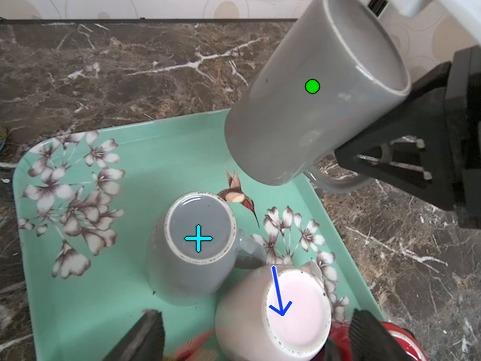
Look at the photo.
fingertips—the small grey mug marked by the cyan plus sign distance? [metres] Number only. 0.102
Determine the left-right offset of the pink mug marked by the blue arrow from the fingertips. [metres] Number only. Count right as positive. 0.018
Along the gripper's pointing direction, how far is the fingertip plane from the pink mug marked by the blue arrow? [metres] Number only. 0.058
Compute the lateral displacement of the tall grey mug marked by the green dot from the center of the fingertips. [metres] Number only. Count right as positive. 0.031
